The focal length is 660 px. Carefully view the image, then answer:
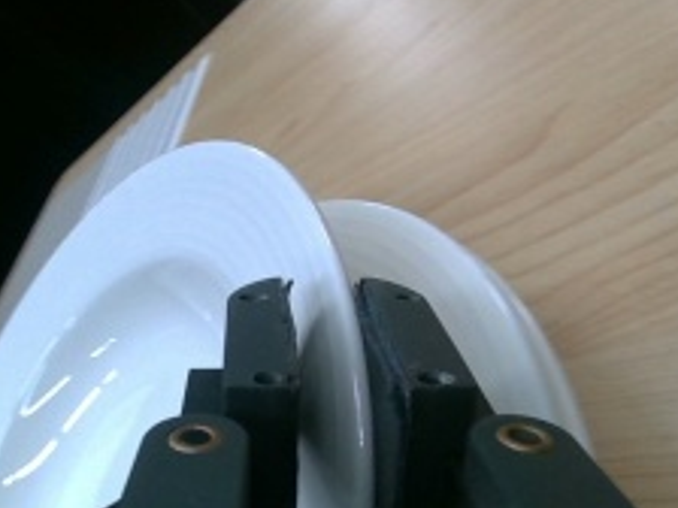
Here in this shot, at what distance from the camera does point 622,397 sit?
14.3cm

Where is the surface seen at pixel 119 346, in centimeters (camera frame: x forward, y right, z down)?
(20.5, -7.1, 3.0)

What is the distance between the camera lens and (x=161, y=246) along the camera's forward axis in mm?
188

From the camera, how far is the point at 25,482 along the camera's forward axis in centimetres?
20.5

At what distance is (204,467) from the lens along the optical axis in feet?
0.208

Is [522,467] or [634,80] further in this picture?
[634,80]

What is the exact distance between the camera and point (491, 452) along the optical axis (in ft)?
0.225

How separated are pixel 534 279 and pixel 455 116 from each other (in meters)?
0.088

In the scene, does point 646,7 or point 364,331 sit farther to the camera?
point 646,7

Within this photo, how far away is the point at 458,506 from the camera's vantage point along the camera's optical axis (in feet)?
0.244

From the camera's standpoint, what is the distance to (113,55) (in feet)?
5.046

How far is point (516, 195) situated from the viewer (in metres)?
0.199

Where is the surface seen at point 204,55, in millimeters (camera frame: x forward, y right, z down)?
(565, -117, -170)

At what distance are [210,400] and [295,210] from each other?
4.7 cm

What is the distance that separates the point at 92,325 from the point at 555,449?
172 millimetres

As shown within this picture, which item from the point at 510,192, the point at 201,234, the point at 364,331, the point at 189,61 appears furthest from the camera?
the point at 189,61

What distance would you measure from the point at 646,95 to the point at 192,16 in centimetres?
148.4

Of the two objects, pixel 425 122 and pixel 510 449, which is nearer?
pixel 510 449

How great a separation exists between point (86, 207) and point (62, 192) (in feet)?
0.487

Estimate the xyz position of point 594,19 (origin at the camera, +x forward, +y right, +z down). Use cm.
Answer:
(21.9, 7.9, -7.3)

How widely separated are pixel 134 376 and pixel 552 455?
16.2 cm

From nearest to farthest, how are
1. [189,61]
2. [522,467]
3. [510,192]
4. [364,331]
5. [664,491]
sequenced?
[522,467]
[364,331]
[664,491]
[510,192]
[189,61]

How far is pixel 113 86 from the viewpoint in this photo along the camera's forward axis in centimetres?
157.2
